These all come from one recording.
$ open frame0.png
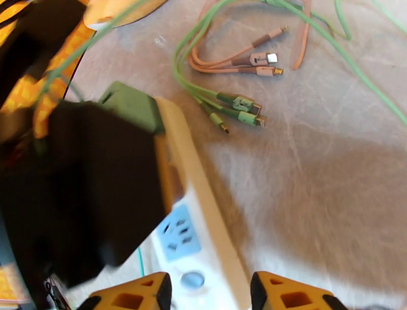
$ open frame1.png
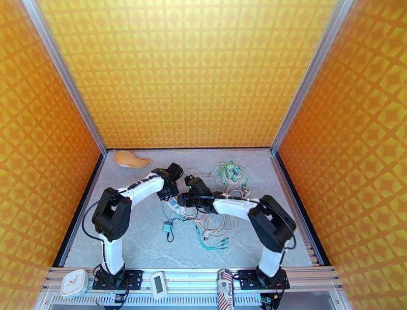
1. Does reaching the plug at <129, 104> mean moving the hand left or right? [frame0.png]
Left.
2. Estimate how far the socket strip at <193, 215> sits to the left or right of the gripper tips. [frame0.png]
0.5 in left.
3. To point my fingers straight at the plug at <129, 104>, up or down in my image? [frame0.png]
Up.
